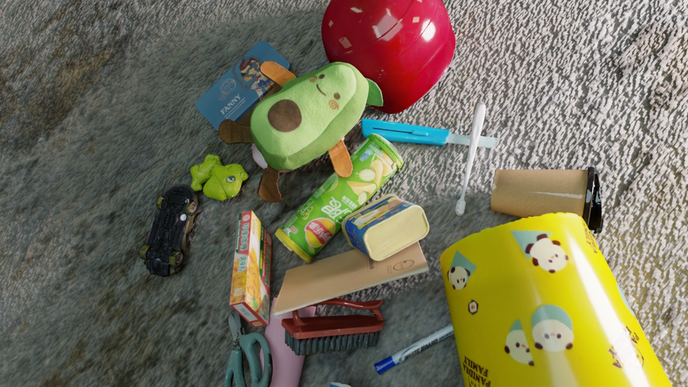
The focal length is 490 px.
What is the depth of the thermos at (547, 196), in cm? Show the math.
Opposite edges: (490, 203), (601, 199)
True size parallel to the image plane ~ 15.3 cm
Size in pixels = sqrt((601 - 490)**2 + (203 - 199)**2) = 111 px
Depth = focal length * true size / size in pixels = 490 * 15.3 / 111 = 67.5 cm
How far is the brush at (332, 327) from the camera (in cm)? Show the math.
Opposite edges: (284, 330), (383, 319)
True size parallel to the image plane ~ 13.8 cm
Size in pixels = sqrt((383 - 284)**2 + (330 - 319)**2) = 100 px
Depth = focal length * true size / size in pixels = 490 * 13.8 / 100 = 67.6 cm
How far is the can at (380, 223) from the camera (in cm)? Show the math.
Opposite edges: (351, 246), (422, 207)
True size parallel to the image plane ~ 11.5 cm
Size in pixels = sqrt((422 - 351)**2 + (246 - 207)**2) = 81 px
Depth = focal length * true size / size in pixels = 490 * 11.5 / 81 = 69.6 cm
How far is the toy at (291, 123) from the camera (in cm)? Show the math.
Opposite edges: (219, 134), (383, 99)
True size parallel to the image plane ~ 25.1 cm
Size in pixels = sqrt((383 - 219)**2 + (134 - 99)**2) = 168 px
Depth = focal length * true size / size in pixels = 490 * 25.1 / 168 = 73.2 cm
